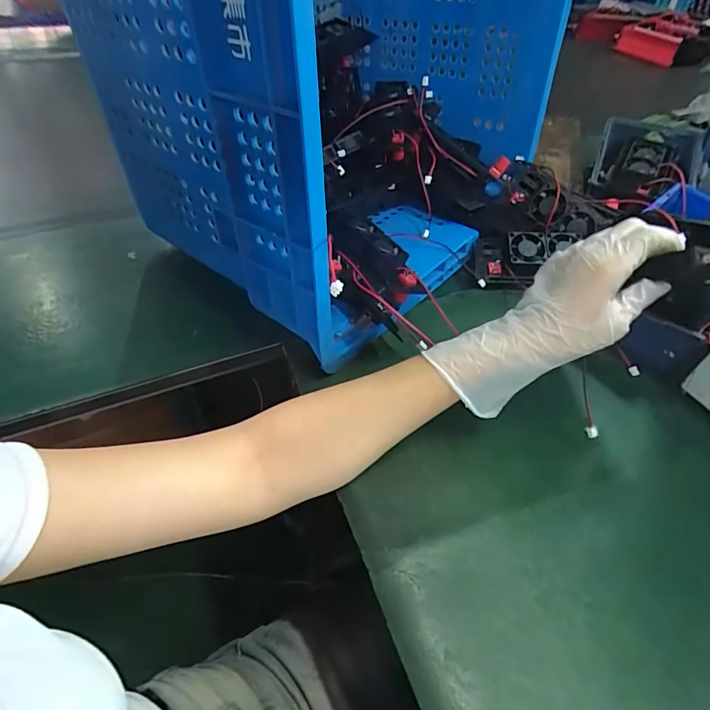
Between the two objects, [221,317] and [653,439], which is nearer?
[653,439]

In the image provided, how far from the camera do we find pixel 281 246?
357mm

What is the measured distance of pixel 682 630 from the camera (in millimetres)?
287

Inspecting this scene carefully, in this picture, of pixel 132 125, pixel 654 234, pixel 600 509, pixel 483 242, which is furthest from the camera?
pixel 483 242

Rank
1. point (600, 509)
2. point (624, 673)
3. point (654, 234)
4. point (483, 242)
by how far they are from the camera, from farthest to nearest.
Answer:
point (483, 242) > point (600, 509) > point (654, 234) > point (624, 673)

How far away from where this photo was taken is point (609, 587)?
0.993 feet

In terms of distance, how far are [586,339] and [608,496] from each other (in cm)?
12.8

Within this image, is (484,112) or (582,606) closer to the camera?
(582,606)

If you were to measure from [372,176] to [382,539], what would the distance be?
39.9cm

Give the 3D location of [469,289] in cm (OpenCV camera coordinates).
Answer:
(13.1, -7.4, 51.1)

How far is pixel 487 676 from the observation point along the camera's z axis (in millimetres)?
262

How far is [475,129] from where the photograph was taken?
57.2cm

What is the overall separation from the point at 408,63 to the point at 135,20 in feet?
1.176

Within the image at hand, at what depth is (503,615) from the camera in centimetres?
28.5

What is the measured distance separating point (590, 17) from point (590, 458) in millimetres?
1651

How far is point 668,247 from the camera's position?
30.9cm

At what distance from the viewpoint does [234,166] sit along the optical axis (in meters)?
0.339

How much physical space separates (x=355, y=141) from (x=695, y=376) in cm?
42.3

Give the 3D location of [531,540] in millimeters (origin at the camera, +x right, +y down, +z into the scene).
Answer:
(126, 132, 319)

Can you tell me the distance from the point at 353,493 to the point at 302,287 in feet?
0.530

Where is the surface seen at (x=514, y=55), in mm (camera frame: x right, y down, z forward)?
(177, -333, 497)

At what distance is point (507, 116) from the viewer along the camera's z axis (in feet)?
1.762

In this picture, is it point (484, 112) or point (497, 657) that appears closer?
point (497, 657)
